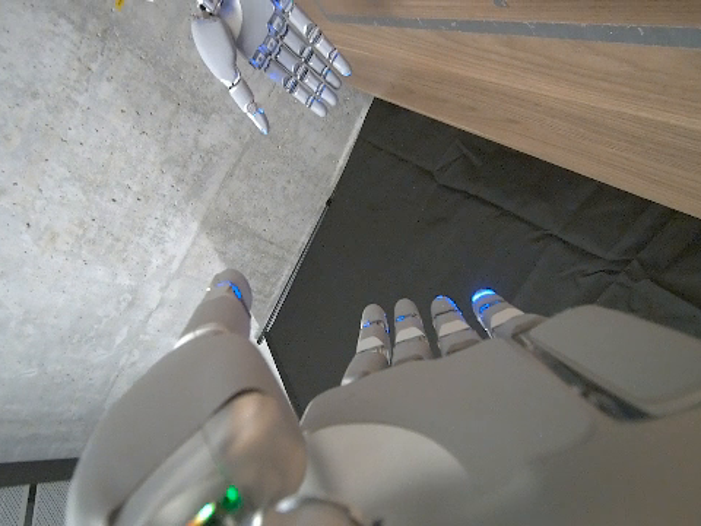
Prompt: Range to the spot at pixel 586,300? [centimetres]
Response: Looks like 55.7 cm.

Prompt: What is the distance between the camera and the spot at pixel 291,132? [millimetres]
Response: 960 mm from the camera.

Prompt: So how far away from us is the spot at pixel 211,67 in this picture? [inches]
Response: About 14.3 in.

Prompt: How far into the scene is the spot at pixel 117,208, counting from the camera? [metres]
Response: 0.796 m, roughly.

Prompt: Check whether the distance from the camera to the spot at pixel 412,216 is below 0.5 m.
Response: Nope.

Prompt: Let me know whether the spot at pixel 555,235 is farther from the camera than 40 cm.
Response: Yep.

